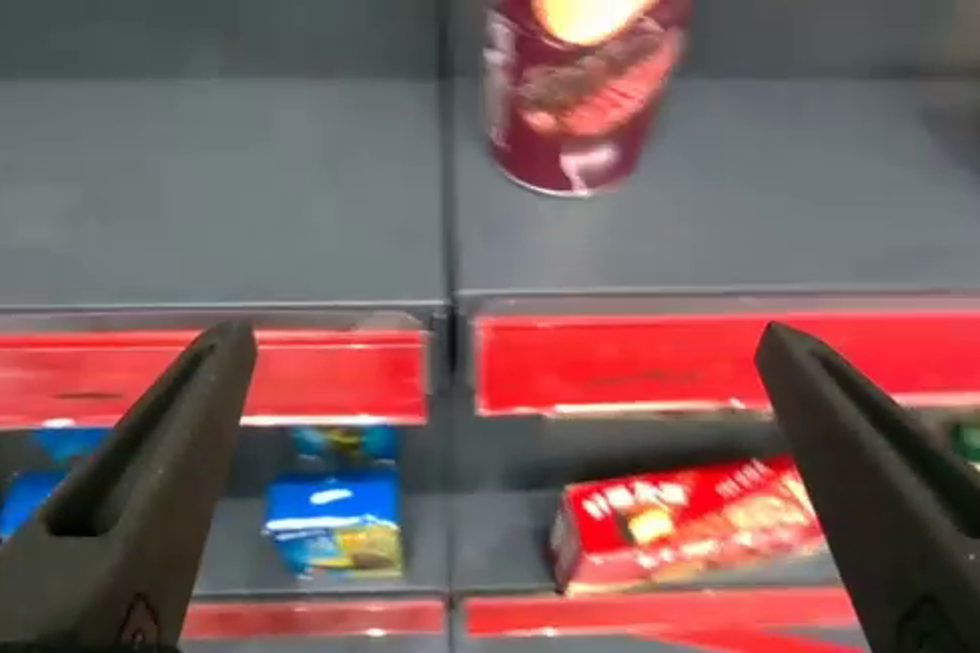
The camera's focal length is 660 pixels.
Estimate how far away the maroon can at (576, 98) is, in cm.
25.4
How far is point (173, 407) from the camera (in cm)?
9.7
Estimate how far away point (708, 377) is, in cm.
25.8
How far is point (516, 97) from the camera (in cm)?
24.9
